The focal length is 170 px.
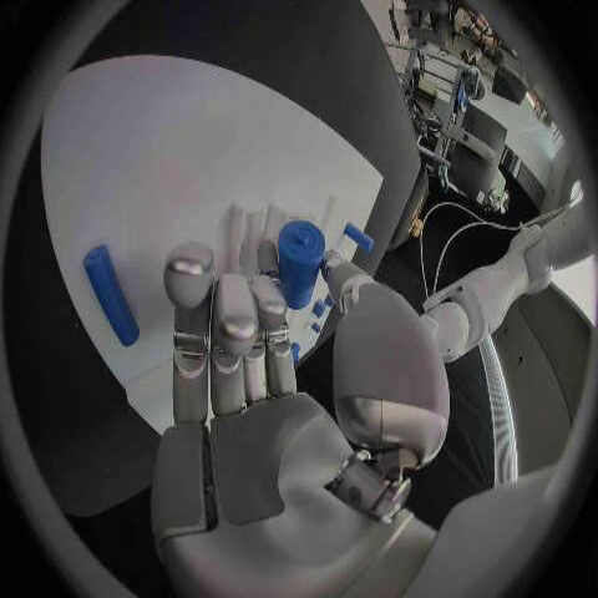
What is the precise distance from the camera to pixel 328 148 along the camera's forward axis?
0.129 metres

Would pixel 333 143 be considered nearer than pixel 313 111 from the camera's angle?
No

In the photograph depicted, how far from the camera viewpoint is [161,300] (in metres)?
0.096

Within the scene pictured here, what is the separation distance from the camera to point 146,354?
0.338 feet

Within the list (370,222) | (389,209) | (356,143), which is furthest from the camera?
(389,209)

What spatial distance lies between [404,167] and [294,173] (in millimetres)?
362

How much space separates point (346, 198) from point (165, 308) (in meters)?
0.212

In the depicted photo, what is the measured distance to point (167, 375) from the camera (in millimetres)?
130

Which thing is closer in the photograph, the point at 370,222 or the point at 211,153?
the point at 211,153

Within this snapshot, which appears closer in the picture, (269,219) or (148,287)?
(148,287)

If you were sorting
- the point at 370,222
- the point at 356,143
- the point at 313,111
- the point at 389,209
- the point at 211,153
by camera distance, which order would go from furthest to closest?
1. the point at 389,209
2. the point at 370,222
3. the point at 356,143
4. the point at 313,111
5. the point at 211,153

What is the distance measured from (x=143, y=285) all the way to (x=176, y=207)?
0.046m

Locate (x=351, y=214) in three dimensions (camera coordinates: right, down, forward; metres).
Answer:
(0.083, -0.096, 0.221)

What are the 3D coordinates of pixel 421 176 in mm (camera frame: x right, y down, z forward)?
(983, -751, 936)

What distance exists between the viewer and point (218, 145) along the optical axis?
74 mm

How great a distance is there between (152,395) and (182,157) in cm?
17.4

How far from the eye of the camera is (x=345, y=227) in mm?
217

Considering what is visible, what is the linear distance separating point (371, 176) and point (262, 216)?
0.191m

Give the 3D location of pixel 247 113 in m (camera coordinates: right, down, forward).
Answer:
(-0.027, -0.087, 0.074)

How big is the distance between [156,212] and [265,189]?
0.074 metres

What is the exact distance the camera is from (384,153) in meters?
0.205

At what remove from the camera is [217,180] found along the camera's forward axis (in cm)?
8.5

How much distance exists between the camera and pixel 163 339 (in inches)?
4.37
